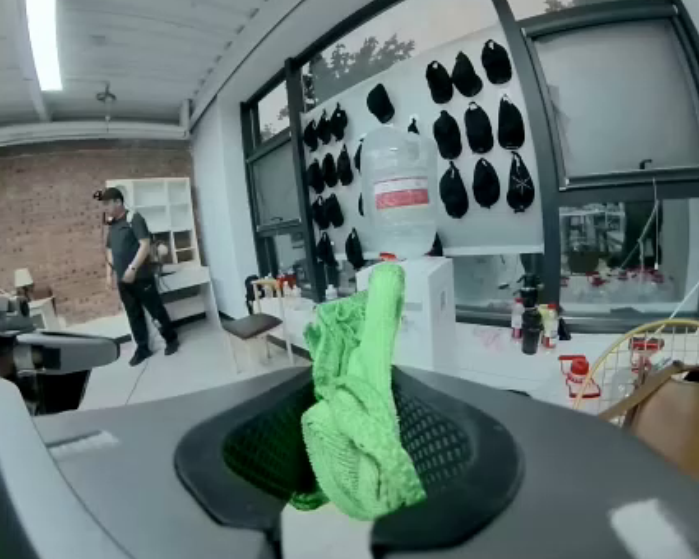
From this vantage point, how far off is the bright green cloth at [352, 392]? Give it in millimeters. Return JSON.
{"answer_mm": 85}
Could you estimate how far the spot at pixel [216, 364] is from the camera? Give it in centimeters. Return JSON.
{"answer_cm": 200.3}
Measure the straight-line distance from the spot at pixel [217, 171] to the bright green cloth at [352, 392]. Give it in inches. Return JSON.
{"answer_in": 123.5}
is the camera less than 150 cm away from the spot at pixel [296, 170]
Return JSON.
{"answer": false}
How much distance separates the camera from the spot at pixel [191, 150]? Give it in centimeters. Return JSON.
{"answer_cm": 304.0}
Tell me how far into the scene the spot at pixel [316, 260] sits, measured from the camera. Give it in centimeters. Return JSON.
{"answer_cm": 210.7}
